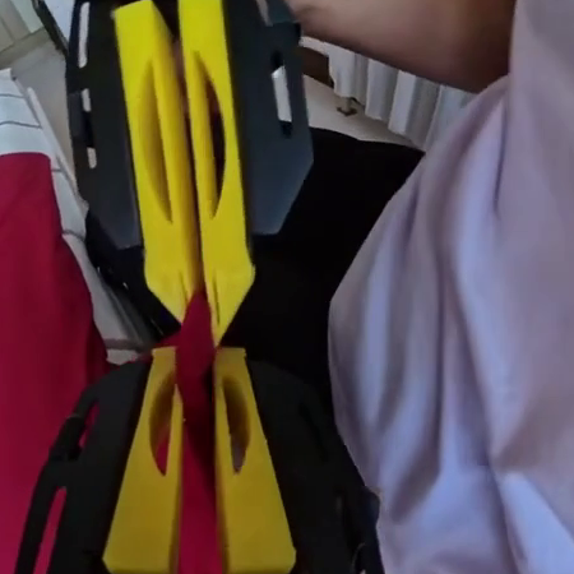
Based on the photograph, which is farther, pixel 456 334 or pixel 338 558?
pixel 456 334

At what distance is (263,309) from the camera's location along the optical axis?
30.5 cm

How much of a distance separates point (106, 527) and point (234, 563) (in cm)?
2.7

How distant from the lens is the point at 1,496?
0.170 metres

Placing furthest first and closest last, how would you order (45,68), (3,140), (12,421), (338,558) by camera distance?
1. (45,68)
2. (3,140)
3. (12,421)
4. (338,558)

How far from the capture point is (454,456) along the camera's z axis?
15.7cm

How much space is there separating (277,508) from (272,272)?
0.871ft

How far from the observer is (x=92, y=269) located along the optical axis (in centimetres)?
36.0

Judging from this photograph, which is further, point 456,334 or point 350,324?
point 350,324

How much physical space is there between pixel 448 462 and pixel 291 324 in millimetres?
168

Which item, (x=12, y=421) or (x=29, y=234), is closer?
(x=12, y=421)

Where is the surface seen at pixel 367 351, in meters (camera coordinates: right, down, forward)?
(0.049, 0.037, 0.214)

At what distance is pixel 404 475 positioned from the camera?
0.180 meters

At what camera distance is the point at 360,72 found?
1111 millimetres

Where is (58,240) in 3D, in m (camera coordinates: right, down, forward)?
(-0.239, -0.060, 0.332)

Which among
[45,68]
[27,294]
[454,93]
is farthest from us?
[45,68]

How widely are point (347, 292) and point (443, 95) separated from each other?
0.926 metres

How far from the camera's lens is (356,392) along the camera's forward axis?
0.721 feet

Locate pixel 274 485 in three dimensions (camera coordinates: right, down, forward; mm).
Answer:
(-1, 43, 72)

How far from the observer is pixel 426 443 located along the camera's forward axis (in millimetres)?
172

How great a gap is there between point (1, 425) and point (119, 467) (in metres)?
0.233

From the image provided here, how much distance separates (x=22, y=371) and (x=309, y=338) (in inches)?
9.39

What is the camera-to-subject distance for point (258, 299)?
31.0 centimetres
